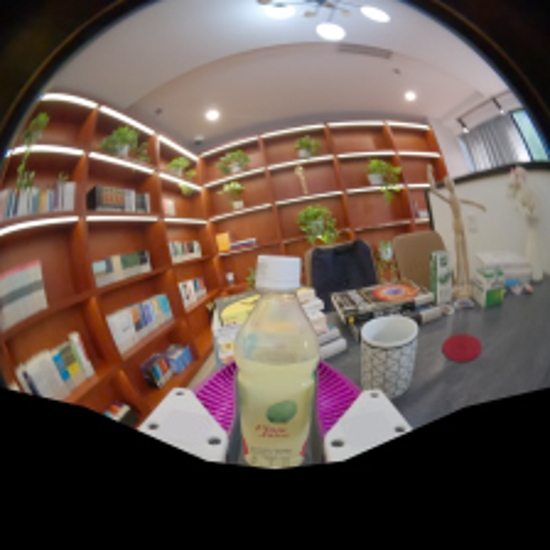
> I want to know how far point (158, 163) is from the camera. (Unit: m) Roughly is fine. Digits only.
1.52
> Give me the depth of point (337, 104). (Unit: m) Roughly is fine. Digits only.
1.82
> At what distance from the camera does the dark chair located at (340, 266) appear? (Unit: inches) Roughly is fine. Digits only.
41
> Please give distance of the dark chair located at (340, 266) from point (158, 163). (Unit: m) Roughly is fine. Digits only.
1.74
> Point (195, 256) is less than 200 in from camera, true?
Yep
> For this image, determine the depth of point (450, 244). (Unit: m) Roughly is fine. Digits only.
1.02
